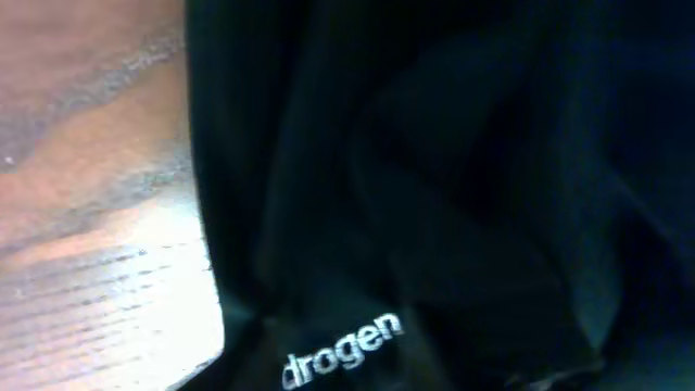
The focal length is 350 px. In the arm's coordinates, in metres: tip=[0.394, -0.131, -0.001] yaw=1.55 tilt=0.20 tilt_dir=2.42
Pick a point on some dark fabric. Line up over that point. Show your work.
Dark fabric: pixel (442, 141)
Spot straight below the gripper: (342, 318)
Gap right in the picture: about 0.026 m
Gap up in the picture: about 0.048 m
Picture right, in the arm's axes = (cos(yaw), sin(yaw)) = (cos(1.55), sin(1.55)) = (0.021, 1.000)
Picture up, in the arm's axes = (-sin(yaw), cos(yaw)) = (-1.000, 0.021)
Move = gap right * picture right + gap up * picture up = 0.026 * (0.021, 1.000) + 0.048 * (-1.000, 0.021) = (-0.047, 0.027) m
Goal = tip + move = (0.394, -0.131) + (-0.047, 0.027) = (0.347, -0.104) m
Distance to move = sqrt((-0.047)^2 + 0.027^2) = 0.054 m
Lined up before moving (within 0.02 m)? 0.054 >= 0.02, so no
